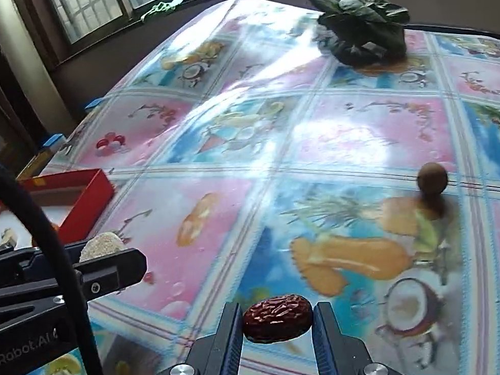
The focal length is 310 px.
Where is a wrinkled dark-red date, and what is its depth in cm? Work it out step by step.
Location: (278, 319)
Opposite edges: (274, 297), (281, 341)
Size in pixels = sqrt((281 - 274)^2 + (341 - 297)^2) = 45 px
Actual size ≈ 1.8 cm
Depth = focal length * actual size / size in pixels = 310 * 1.8 / 45 = 12.4 cm
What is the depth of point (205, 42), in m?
0.433
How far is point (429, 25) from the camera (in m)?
0.454
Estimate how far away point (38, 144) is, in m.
1.513
